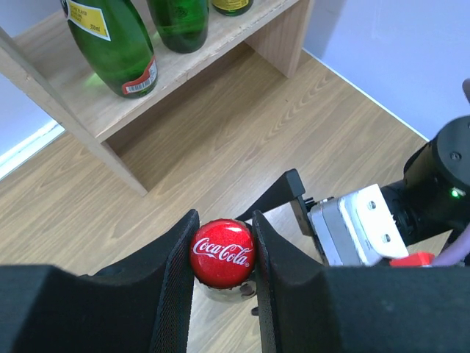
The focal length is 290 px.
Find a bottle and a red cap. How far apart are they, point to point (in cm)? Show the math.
Bottle: at (108, 31), depth ≈ 24.9 cm
Red cap: at (222, 254), depth ≈ 11.0 cm
Gap in the image plane ≈ 19.1 cm
Depth gap = 24.9 - 11.0 = 13.9 cm
Distance = √(gap in the image plane² + depth gap²) = √(19.1² + 13.9²) = 23.6 cm
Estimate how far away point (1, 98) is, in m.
0.481
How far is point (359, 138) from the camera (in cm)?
56.2
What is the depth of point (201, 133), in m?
0.567
